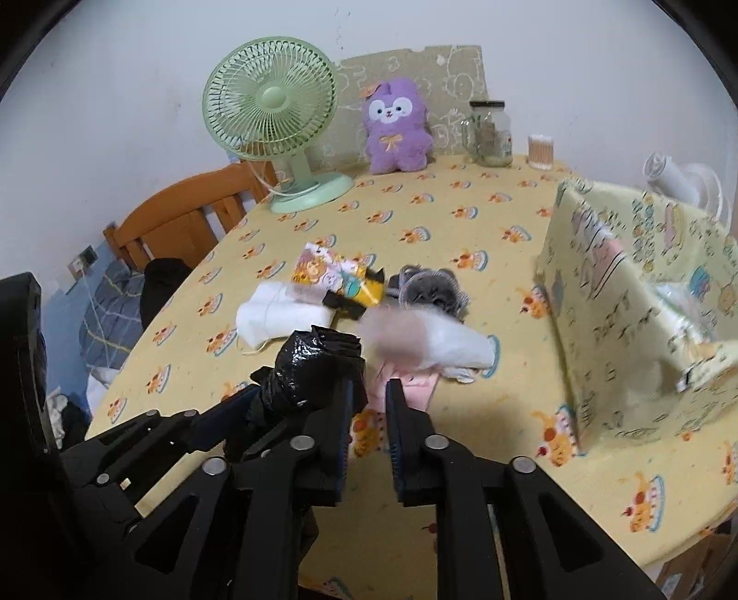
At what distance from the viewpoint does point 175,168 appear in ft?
2.16

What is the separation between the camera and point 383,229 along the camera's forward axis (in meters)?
0.35

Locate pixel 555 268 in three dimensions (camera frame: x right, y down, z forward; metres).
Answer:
(0.135, -0.034, 0.170)

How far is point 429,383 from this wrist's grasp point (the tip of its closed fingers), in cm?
5.5

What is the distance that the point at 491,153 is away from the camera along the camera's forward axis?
0.45 metres

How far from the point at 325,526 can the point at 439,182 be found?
0.49 metres

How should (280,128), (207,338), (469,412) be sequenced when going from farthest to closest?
(280,128) → (207,338) → (469,412)

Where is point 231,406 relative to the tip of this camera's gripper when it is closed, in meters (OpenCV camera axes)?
(-0.072, 0.011, 0.004)

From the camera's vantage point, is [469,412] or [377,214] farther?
[377,214]

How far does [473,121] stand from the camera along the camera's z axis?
427 mm

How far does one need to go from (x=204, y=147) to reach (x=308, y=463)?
874 mm

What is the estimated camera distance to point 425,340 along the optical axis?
0.16m

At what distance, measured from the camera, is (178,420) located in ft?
0.37

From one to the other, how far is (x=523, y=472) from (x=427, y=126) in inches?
26.55

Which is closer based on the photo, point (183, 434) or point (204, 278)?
point (183, 434)

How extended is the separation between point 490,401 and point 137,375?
359 millimetres

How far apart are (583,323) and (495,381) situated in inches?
2.71

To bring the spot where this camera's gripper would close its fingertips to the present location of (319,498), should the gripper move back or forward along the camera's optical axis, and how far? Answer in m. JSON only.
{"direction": "back", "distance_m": 0.063}

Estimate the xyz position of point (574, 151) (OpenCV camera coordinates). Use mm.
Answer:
(509, -403, 467)

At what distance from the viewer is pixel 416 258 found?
0.29m

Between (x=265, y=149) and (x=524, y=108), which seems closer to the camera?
(x=265, y=149)

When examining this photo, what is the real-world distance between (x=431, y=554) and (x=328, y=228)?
386 millimetres

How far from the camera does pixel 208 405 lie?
0.664 feet

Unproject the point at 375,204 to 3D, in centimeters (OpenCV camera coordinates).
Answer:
(1.4, -17.3, 41.8)

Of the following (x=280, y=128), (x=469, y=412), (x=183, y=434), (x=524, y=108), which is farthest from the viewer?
(x=524, y=108)

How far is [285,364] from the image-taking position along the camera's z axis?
0.12 m

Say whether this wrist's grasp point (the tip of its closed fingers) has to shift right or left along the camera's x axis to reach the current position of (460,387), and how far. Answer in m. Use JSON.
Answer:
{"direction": "right", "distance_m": 0.059}
